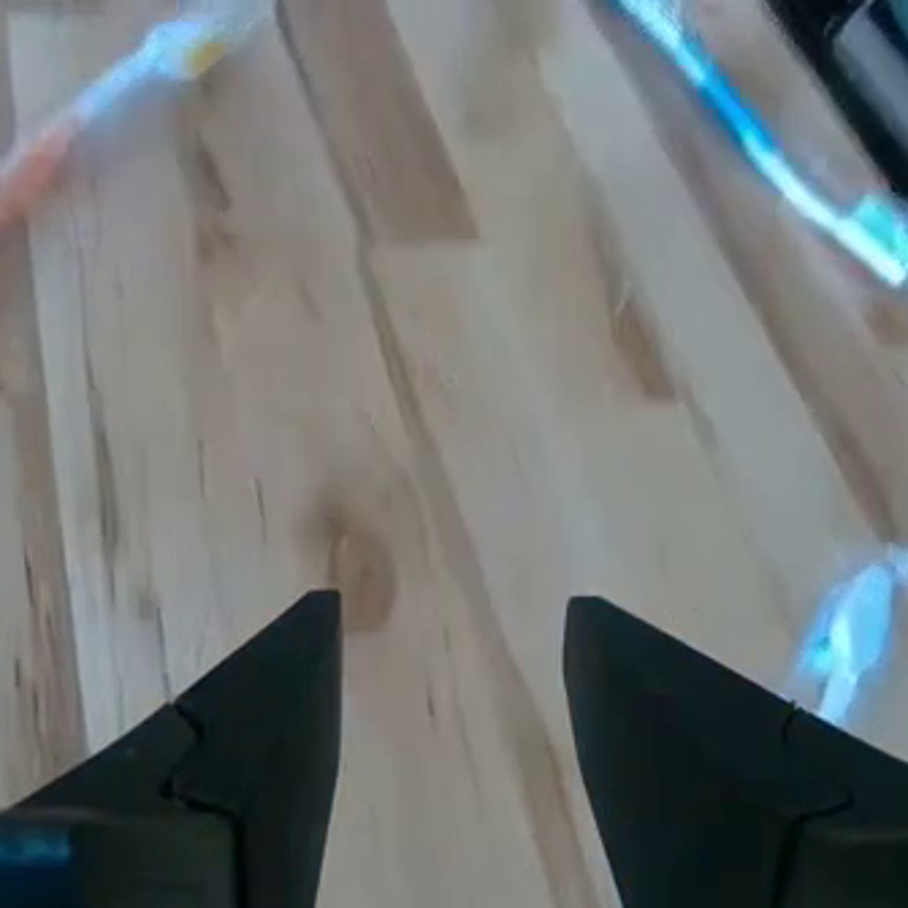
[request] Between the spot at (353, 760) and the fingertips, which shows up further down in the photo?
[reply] In the photo, the spot at (353, 760) appears further down.
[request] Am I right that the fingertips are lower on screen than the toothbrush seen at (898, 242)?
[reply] Yes.
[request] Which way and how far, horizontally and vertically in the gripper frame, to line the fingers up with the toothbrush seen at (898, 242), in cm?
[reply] Go 16.7 cm right and 3.5 cm up.
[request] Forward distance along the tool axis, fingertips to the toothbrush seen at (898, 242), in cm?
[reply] The toothbrush seen at (898, 242) is 21.2 cm ahead.
